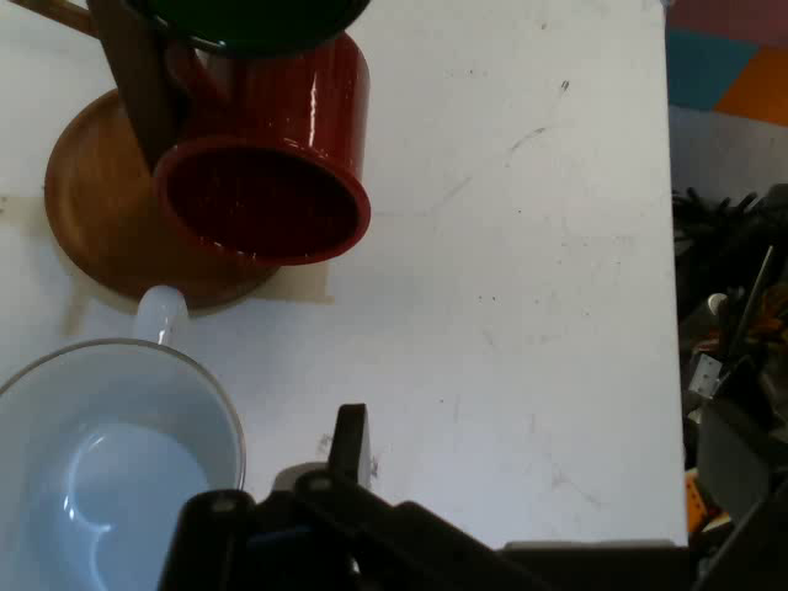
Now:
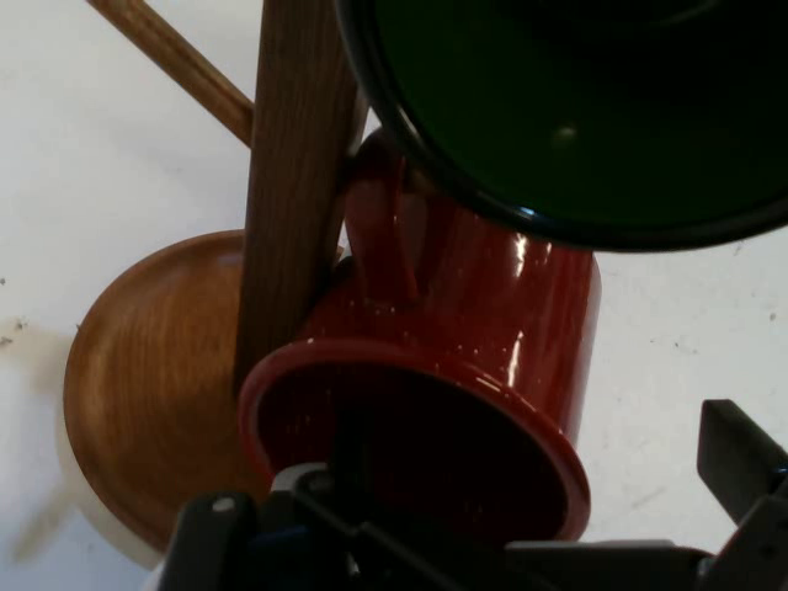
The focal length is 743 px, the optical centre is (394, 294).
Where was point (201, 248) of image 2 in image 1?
[102, 106]
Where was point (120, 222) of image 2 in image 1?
[38, 104]
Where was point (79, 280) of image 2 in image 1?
[28, 155]
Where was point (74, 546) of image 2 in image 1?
[98, 318]
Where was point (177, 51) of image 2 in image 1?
out of view
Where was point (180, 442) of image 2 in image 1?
[139, 240]
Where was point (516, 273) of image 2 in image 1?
[291, 69]
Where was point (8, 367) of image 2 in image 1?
[7, 227]
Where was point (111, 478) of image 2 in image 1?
[104, 272]
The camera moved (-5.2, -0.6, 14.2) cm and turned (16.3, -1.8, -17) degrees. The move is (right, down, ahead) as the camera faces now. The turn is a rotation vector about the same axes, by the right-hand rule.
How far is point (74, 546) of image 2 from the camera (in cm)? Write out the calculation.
In image 1: (98, 318)
Lens distortion: small
Without the rotation = (98, 318) rotated by (-16.3, 1.8, 17) degrees = (90, 444)
Disparity in y = 444 − 546 = -102 px
Pixels from centre = 444 − 294 = 150 px
Depth = (focal length × move down − pixels from centre × move ahead) / disparity = (743 × (-0.6) − 150 × 14.2) / (-102) = (-445.8 − 2130) / (-102) = -2575.8 / (-102) = 25.3 cm
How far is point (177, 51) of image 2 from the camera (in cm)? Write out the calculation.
In image 1: out of view, so can't triangulate
Depth ≈ 18.7 cm
